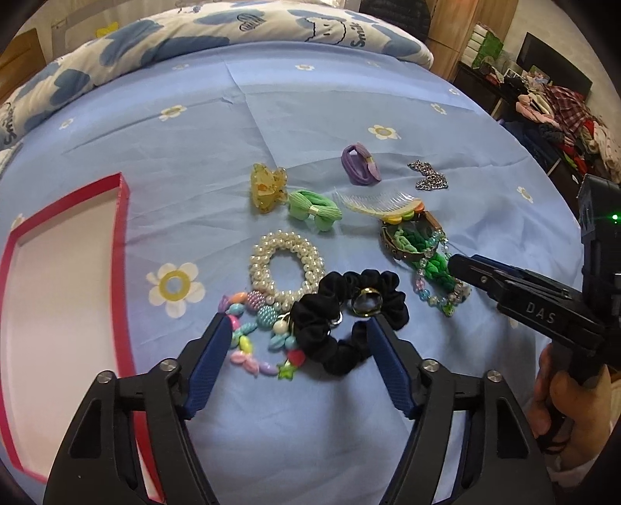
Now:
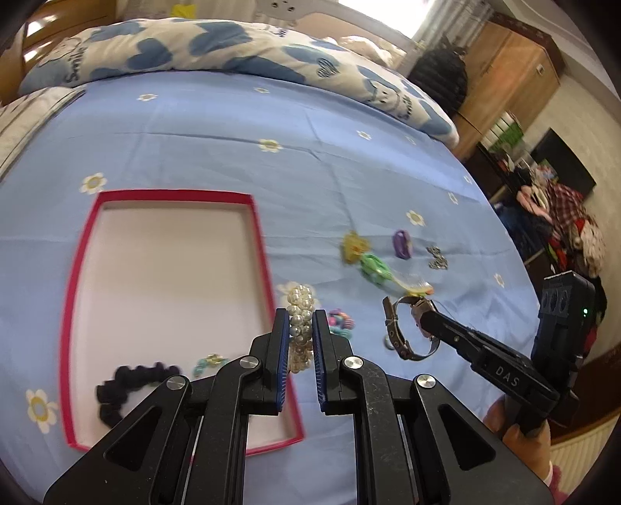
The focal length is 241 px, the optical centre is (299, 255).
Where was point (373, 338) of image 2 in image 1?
hidden
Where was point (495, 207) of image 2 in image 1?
[497, 122]
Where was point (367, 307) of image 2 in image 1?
[295, 274]
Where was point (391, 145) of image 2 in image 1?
[344, 70]
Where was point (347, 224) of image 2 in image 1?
[263, 160]
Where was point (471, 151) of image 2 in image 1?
[454, 72]
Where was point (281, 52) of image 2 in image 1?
[194, 24]
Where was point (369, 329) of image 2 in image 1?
hidden
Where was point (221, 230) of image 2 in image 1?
[98, 225]
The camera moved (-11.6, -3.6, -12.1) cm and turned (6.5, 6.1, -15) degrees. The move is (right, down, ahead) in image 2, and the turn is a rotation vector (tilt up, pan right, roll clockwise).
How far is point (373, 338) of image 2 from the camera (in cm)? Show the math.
Same point in image 1: hidden, so can't triangulate
Estimated depth ≈ 27.5 cm
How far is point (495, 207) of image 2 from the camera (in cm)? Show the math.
Same point in image 1: (497, 122)
Lens distortion: too large to triangulate
Estimated depth ≈ 150.9 cm
